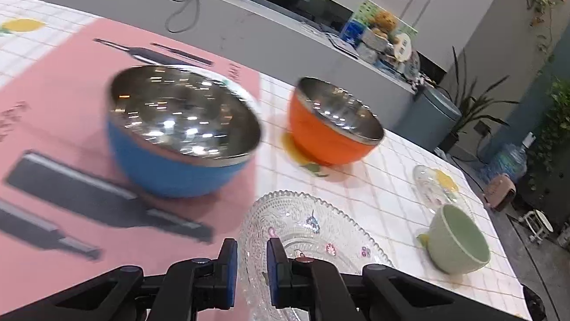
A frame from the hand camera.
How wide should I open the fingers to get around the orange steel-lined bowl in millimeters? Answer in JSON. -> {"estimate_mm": 115}
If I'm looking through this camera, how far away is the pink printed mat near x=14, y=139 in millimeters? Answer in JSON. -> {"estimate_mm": 240}
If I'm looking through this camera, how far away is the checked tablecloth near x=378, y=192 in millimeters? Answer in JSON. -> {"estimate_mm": 439}
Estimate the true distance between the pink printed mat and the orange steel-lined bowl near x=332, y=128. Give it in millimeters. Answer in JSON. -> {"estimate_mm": 326}
